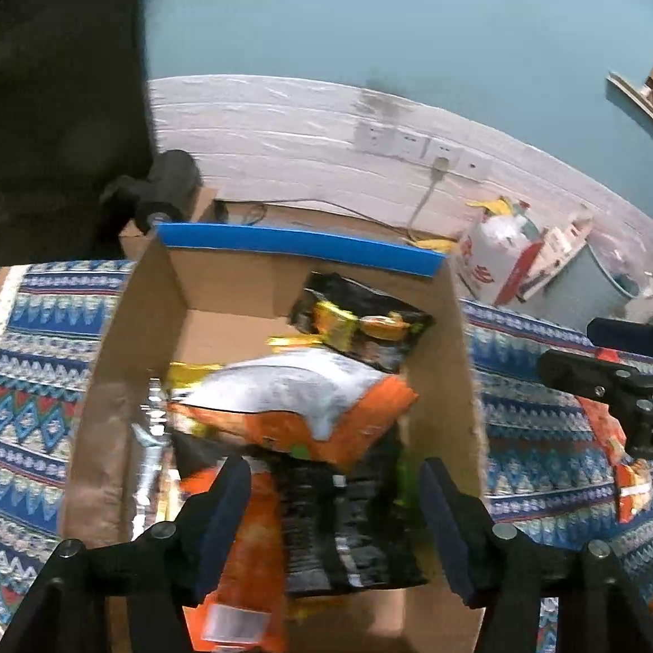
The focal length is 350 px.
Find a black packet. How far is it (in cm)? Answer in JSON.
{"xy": [379, 312], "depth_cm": 24.6}
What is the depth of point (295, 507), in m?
0.19
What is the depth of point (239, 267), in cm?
26.2
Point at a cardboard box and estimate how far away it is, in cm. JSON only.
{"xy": [201, 299], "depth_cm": 30.0}
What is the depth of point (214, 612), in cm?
12.9
